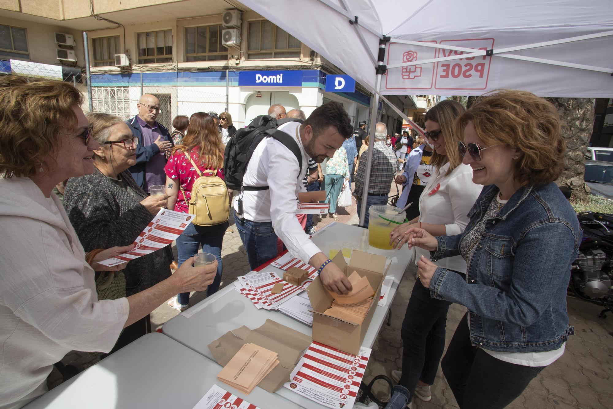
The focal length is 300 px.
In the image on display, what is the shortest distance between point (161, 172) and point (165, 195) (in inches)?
77.9

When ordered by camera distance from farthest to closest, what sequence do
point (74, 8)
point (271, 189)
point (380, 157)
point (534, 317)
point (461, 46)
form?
1. point (74, 8)
2. point (380, 157)
3. point (461, 46)
4. point (271, 189)
5. point (534, 317)

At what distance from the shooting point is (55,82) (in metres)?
1.04

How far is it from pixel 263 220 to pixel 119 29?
609 inches

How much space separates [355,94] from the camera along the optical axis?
1273 centimetres

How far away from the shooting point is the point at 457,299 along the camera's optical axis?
3.88ft

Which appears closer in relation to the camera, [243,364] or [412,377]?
[243,364]

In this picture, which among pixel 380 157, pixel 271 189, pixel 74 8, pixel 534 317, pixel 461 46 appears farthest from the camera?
pixel 74 8

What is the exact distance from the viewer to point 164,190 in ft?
6.16

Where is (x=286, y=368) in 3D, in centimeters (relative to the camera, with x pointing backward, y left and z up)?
(-111, 8, -62)

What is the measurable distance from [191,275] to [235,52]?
11.4 meters

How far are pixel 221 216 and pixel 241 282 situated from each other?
0.98 meters

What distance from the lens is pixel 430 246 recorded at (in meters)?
1.68

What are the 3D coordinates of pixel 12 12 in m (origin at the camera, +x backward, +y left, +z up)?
(-12.07, 11.98, 7.81)

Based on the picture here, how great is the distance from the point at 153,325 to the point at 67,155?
2162 mm

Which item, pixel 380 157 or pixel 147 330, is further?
pixel 380 157

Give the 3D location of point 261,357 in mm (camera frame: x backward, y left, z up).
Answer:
(-1131, 170, -584)

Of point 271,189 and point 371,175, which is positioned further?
point 371,175

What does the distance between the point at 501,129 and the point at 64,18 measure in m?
17.6

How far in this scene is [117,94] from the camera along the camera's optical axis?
13.0 meters

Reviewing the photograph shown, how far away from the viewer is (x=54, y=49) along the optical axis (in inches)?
546

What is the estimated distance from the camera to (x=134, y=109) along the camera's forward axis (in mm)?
12461

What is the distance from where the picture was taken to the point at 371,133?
325 centimetres
